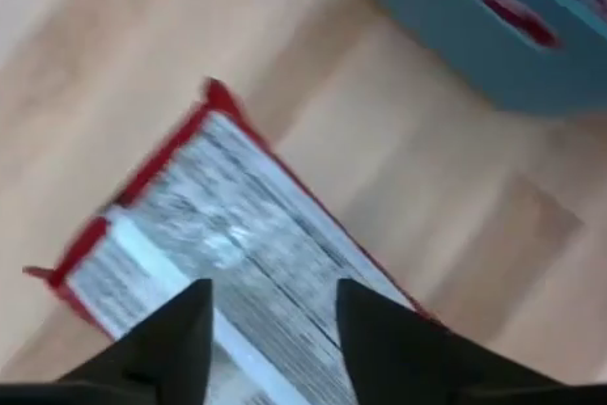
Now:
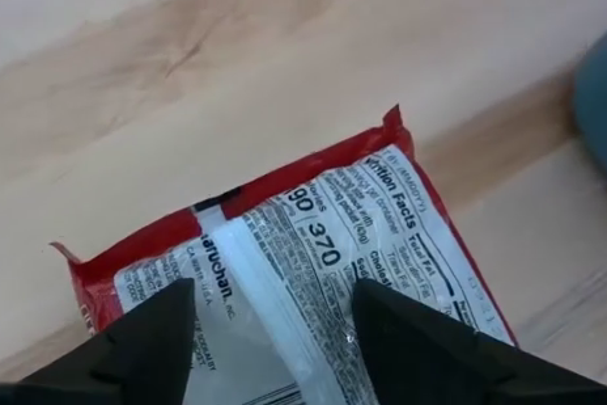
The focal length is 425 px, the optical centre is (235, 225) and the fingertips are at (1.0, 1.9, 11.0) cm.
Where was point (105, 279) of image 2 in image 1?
[63, 283]
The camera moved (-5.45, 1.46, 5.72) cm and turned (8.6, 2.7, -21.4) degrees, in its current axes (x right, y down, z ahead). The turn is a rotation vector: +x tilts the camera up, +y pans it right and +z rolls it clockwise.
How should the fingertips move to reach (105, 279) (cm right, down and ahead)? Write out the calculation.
Same point in image 1: (63, 283)
Lens distortion: small
Without the rotation = (63, 283) rotated by (-8.6, -2.7, 21.4) degrees = (14, 276)
Shift in x = 14 − 105 = -91 px
Pixels from centre = 14 − 235 = -221 px
Depth = (focal length × move right − pixels from centre × move ahead) ÷ shift = (425 × (-5.45) − (-221) × 5.72) ÷ (-91) = (-2316.25 − (-1264.12)) ÷ (-91) = -1052.13 ÷ (-91) = 11.6 cm
Right of the camera = (x − centre x) × depth ÷ focal length = (105 − 235) × 11.6 ÷ 425 = -3.5 cm
Down from the camera = (y − centre y) × depth ÷ focal length = (279 − 225) × 11.6 ÷ 425 = 1.5 cm
Offset = (right, down, depth) − fingertips = (-3.5, 1.5, 11.6) − (1.0, 1.9, 11.0) = (-4.5, -0.4, 0.6) cm
Between the fingers? maybe
